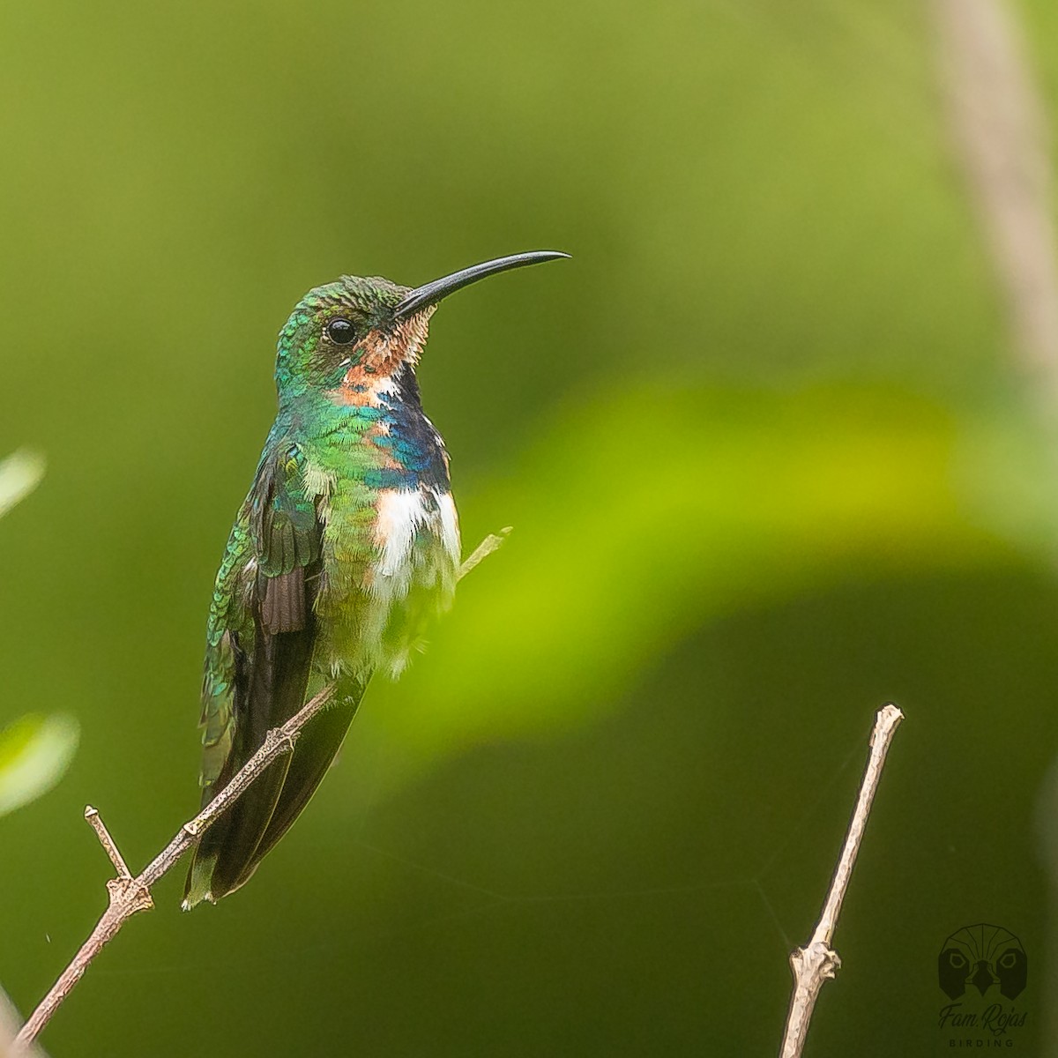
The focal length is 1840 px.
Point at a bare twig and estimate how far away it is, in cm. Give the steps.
Location: (169, 855)
Opposite edges: (12, 1049), (503, 529)
Apparent size = √((503 − 12)² + (1049 − 529)²) = 715 px
Actual size ≈ 9.1 cm
Distance = focal length × actual size ÷ apparent size = 1840 × 9.1 ÷ 715 = 23.4 cm
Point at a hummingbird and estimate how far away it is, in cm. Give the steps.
Location: (326, 552)
Opposite edges: (215, 901), (406, 287)
Apparent size = √((406 − 215)² + (901 − 287)²) = 643 px
Actual size ≈ 9.6 cm
Distance = focal length × actual size ÷ apparent size = 1840 × 9.6 ÷ 643 = 27.5 cm
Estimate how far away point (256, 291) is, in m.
0.36
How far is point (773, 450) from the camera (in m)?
0.24
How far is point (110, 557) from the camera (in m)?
0.35
